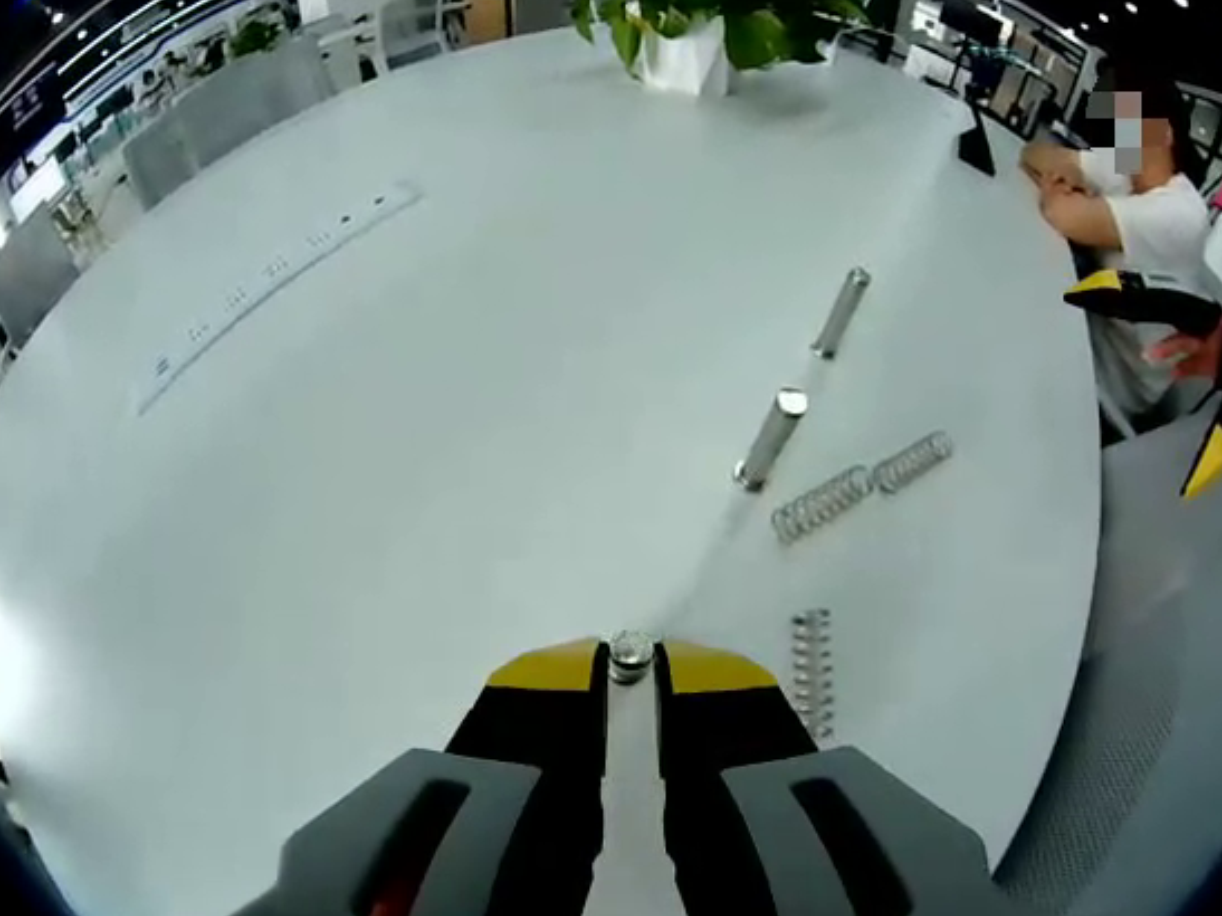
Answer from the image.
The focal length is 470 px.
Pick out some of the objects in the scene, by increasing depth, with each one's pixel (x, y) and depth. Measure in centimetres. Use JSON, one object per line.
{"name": "metal coil spring", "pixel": [812, 689], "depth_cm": 15.6}
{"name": "metal coil spring", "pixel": [800, 517], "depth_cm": 19.0}
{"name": "metal coil spring", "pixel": [901, 470], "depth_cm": 20.0}

